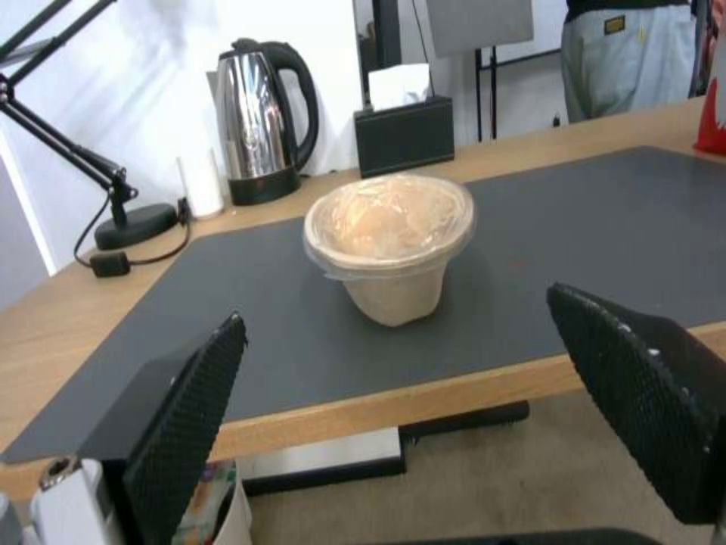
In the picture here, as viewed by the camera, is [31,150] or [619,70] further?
[619,70]

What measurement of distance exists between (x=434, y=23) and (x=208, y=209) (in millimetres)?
1564

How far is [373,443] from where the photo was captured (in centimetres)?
129.2

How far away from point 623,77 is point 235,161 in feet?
3.566

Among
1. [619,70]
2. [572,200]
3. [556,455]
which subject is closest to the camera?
[572,200]

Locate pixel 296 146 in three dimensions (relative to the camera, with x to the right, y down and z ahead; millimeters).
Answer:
(-142, -212, 797)

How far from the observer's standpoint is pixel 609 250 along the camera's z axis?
35.1cm

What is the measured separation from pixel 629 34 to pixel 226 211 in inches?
44.70

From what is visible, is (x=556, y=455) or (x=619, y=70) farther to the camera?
(x=556, y=455)

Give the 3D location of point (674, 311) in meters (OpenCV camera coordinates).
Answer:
(0.224, 0.019, 0.261)

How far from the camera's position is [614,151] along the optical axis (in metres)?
0.621

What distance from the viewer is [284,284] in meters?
0.410

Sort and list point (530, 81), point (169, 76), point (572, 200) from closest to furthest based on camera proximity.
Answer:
point (572, 200)
point (169, 76)
point (530, 81)

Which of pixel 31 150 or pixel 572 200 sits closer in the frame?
pixel 572 200

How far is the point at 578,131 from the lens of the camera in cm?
79.2

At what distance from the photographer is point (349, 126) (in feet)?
2.776

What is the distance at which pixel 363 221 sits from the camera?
0.395m

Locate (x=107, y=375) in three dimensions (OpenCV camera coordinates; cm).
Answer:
(-22.2, 6.5, 31.8)

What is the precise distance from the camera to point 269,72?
711 mm

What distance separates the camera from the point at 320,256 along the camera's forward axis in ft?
0.953

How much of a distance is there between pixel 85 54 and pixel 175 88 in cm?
19.5

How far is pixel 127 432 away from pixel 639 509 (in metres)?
1.403

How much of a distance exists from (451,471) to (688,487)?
1.301m
